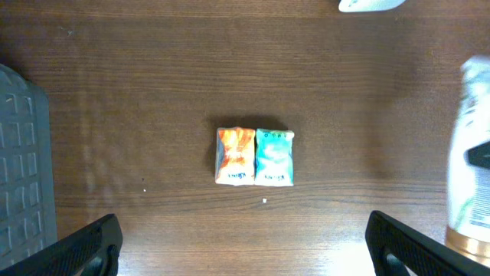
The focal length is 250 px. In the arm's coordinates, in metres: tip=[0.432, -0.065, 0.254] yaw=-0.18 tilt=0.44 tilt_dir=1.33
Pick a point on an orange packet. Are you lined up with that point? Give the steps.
Orange packet: pixel (235, 146)
Going straight down, the gripper lands at: (239, 161)
Offset right in the image ≈ -0.006 m
Offset up in the image ≈ 0.018 m
Image right, in the arm's axes = (cos(yaw), sin(yaw)) = (cos(-0.18), sin(-0.18)) = (0.984, -0.179)
Image up, in the arm's axes = (-sin(yaw), cos(yaw)) = (0.179, 0.984)
Move = offset right × image right + offset up × image up = -0.006 × (0.984, -0.179) + 0.018 × (0.179, 0.984) = (-0.003, 0.019) m
Target = tip + move = (0.432, -0.065) + (-0.003, 0.019) = (0.429, -0.046) m
Distance to move = √((-0.003)² + 0.019²) = 0.019 m
Lined up (within 0.02 m)? 0.019 < 0.02, so yes
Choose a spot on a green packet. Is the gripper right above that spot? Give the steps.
Green packet: pixel (274, 140)
Going straight down, the gripper lands at: (239, 161)
Offset right in the image ≈ 0.045 m
Offset up in the image ≈ 0.026 m
Image right, in the arm's axes = (cos(yaw), sin(yaw)) = (cos(-0.18), sin(-0.18)) = (0.984, -0.179)
Image up, in the arm's axes = (-sin(yaw), cos(yaw)) = (0.179, 0.984)
Move = offset right × image right + offset up × image up = 0.045 × (0.984, -0.179) + 0.026 × (0.179, 0.984) = (0.049, 0.018) m
Target = tip + move = (0.432, -0.065) + (0.049, 0.018) = (0.481, -0.047) m
Distance to move = √(0.049² + 0.018²) = 0.052 m
Lined up (within 0.02 m)? 0.052 ≥ 0.02, so no
